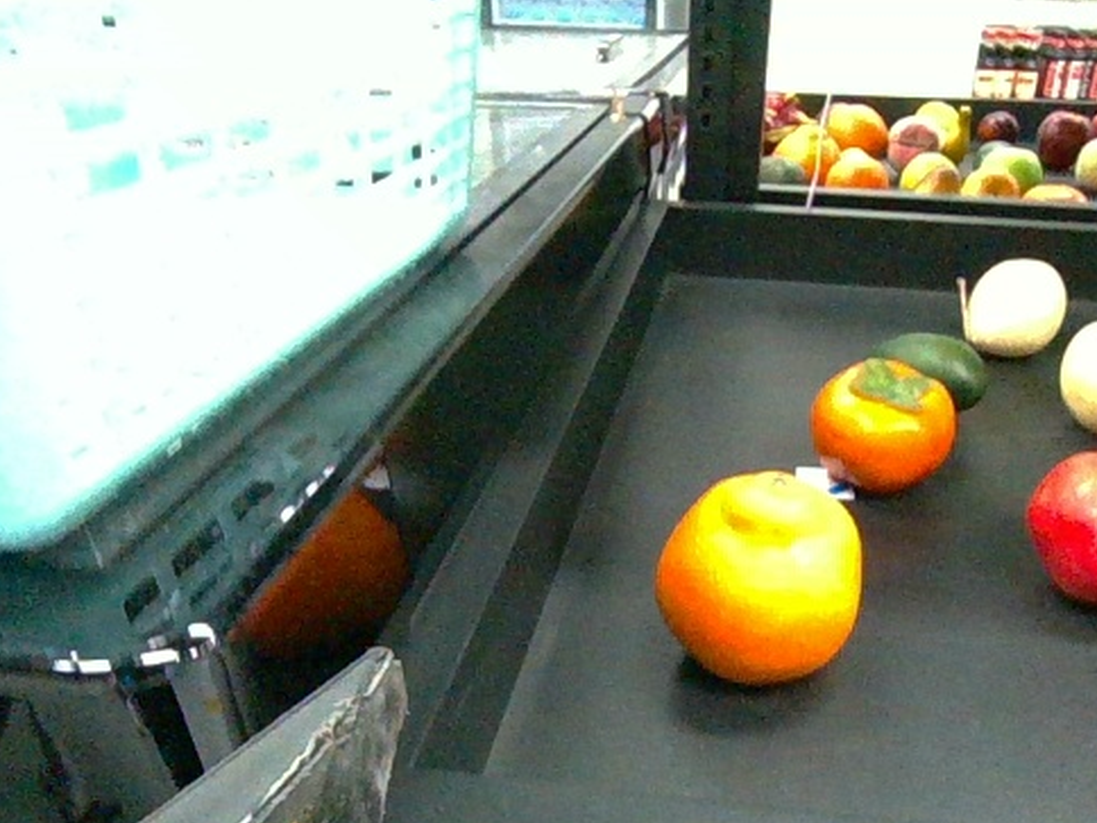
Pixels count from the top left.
A grasp on the orange fruit requires a jaw opening of about 93 mm.
The z-distance from the camera to the orange fruit is 388 mm.
